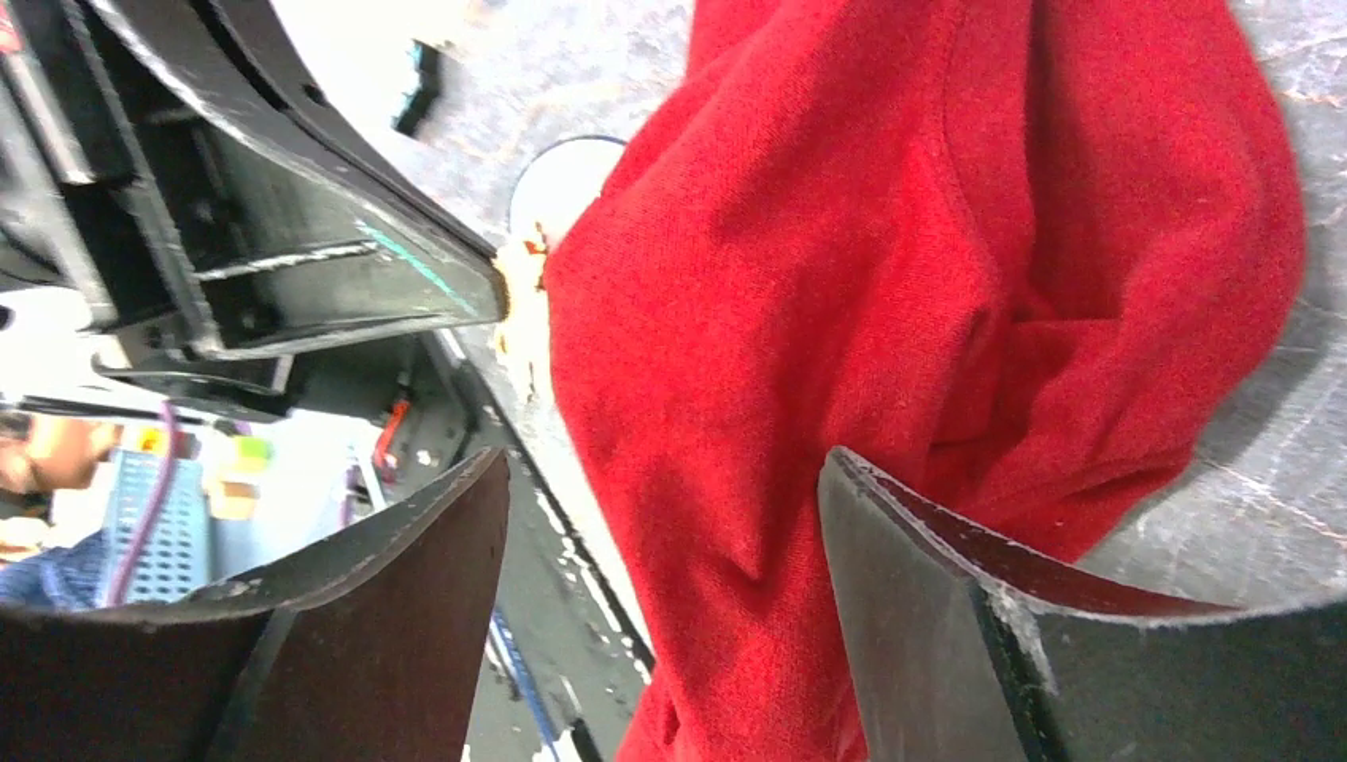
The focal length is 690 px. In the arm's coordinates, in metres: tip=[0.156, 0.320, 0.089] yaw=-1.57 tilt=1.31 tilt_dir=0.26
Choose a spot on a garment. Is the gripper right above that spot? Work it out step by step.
Garment: at (933, 253)
Where the gripper would land: (666, 461)
Error right in the picture ≈ 0.055 m
Error up in the picture ≈ 0.039 m
Picture right, in the arm's axes = (cos(yaw), sin(yaw)) = (cos(-1.57), sin(-1.57)) = (0.001, -1.000)
Picture up, in the arm's axes = (-sin(yaw), cos(yaw)) = (1.000, 0.001)
Move = error right × picture right + error up × picture up = 0.055 × (0.001, -1.000) + 0.039 × (1.000, 0.001) = (0.039, -0.055) m
Goal = tip + move = (0.156, 0.320) + (0.039, -0.055) = (0.195, 0.265) m
Length of the move = √(0.039² + (-0.055)²) = 0.067 m
Lined up (within 0.02 m)? 0.067 ≥ 0.02, so no
